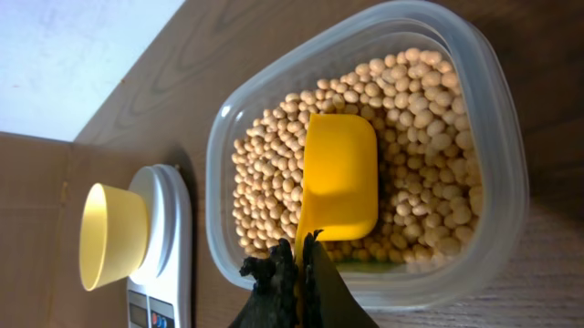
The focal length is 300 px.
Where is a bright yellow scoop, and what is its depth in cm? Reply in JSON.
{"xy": [339, 197], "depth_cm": 12.7}
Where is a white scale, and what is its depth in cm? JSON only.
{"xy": [159, 282], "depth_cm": 33.8}
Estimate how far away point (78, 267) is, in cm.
70.7
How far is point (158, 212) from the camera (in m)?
0.328
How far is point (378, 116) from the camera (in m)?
0.143
